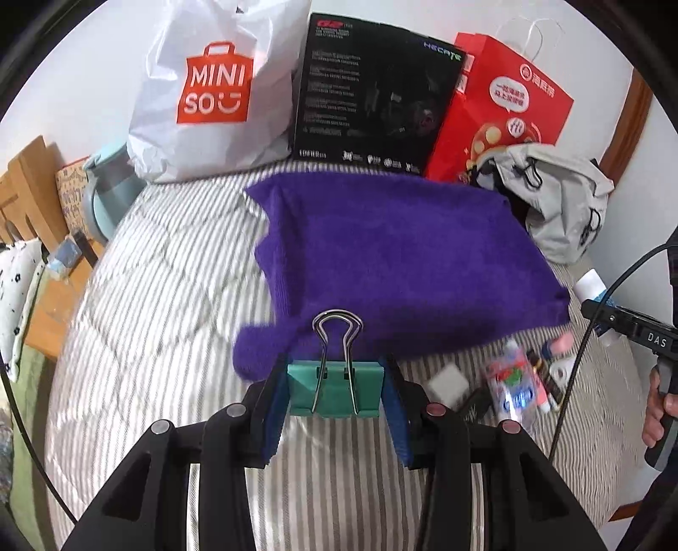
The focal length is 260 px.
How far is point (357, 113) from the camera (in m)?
0.295
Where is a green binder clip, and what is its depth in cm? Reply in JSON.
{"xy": [330, 389], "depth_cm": 10.5}
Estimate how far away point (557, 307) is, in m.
0.215
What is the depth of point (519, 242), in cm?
29.5
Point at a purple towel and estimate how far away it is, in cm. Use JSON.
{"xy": [439, 270], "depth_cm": 25.8}
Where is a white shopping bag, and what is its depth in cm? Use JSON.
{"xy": [212, 109], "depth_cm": 21.3}
